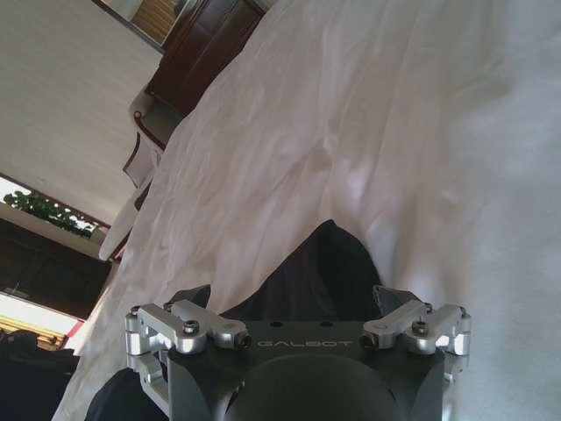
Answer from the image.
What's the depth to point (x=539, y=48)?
23.4 cm.
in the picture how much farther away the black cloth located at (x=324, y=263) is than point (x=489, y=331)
11.9 cm.
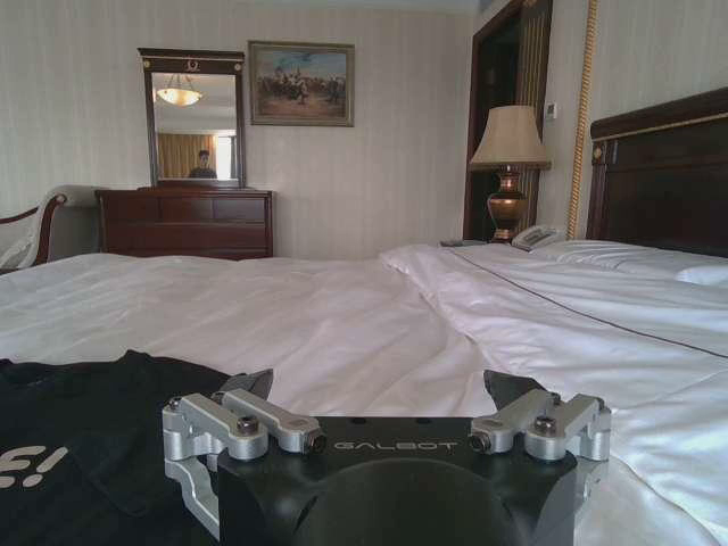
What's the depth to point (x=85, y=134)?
331.0 cm.
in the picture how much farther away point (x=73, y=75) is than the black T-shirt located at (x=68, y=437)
278.6 cm.
